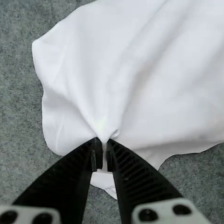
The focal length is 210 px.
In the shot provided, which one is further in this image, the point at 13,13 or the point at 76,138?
the point at 13,13

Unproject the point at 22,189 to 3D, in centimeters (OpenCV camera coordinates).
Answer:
(-10.7, 9.3, 25.5)

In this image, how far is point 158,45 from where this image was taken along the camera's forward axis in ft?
0.529

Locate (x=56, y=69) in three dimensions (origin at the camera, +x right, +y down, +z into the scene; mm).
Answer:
(-44, -34, 167)

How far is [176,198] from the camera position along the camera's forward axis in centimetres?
8.5

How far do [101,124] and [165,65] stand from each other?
6.9 cm

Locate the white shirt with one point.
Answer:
(164, 79)

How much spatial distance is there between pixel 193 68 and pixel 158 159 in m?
0.092

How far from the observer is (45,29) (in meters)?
0.226

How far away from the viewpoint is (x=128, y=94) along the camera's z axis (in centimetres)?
15.5

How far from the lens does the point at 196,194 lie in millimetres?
257

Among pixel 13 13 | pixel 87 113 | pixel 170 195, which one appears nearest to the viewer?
pixel 170 195

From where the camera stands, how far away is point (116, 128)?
5.84 inches

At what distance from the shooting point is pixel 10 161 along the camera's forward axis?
24.9cm

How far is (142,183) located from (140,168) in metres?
0.011

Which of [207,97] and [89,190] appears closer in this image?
[207,97]

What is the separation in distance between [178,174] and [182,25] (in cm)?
16.8

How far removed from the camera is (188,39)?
16.6cm
